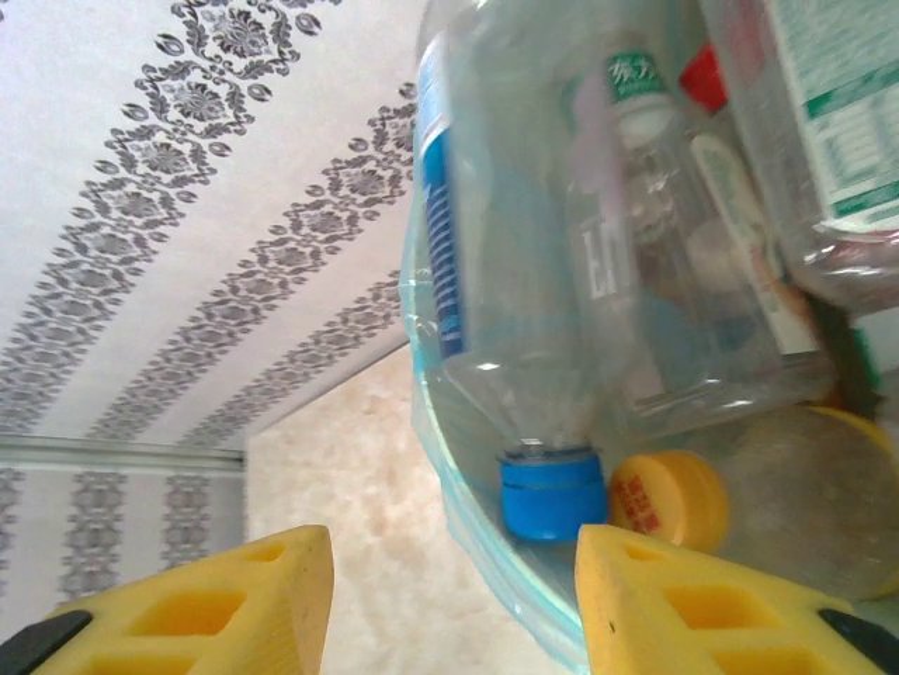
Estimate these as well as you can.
Operator: Were the yellow cap @ (672, 499) dragged directly away from the gripper, would it drift right or left in this view?
Robot: right
Operator: Which side should I shove the yellow cap @ (672, 499) from, left or right, so it slides out of the frame across the more distant side edge?
Robot: right
